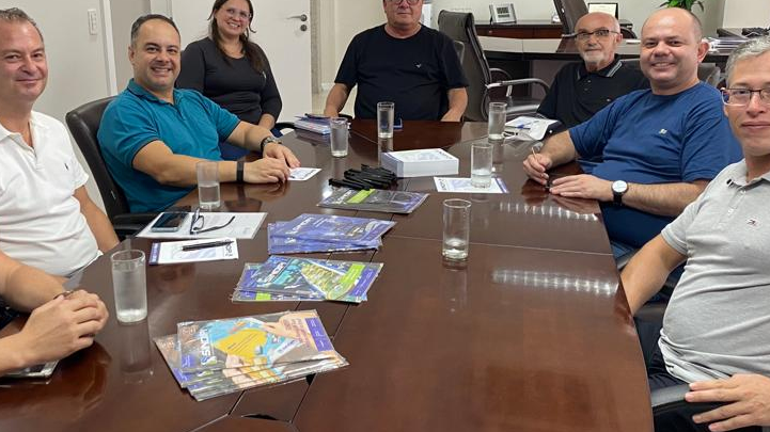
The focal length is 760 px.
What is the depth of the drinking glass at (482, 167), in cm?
235.4
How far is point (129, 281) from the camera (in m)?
1.437
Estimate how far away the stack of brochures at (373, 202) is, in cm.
221.1
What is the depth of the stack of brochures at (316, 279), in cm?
162.0
